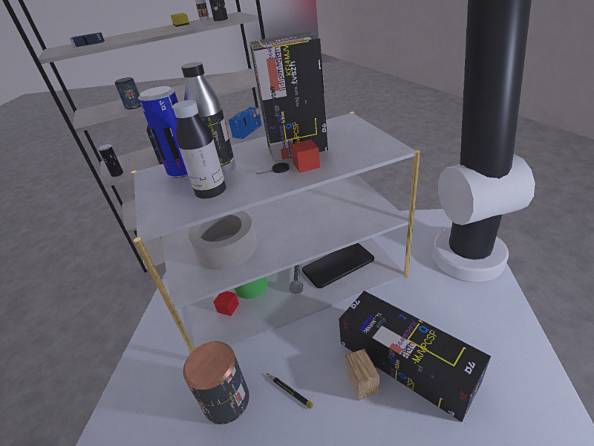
The pencil located at (x=291, y=392) — depth (cm)?
about 56 centimeters
Give the depth of the box located at (x=290, y=91) relative to the camera. I need it in cm.
about 54 centimeters
Estimate the distance from the camera to point (x=344, y=190). I need it in cm.
about 76 centimeters
Who's closer to the camera, point (x=220, y=121) or point (x=415, y=311)?
point (x=220, y=121)
Judge whether the can located at (x=163, y=127) lies more than 30 centimeters away from the camera. Answer yes or no.
yes
depth of the block located at (x=305, y=155)
I need it in cm.
about 55 centimeters
how far away is the pencil located at (x=291, y=392) from point (x=18, y=405)
I need it in cm.
about 133 centimeters
I'm trying to figure out how much farther back point (x=353, y=260) is than point (x=497, y=97). Any idea (cm)?
about 23 centimeters
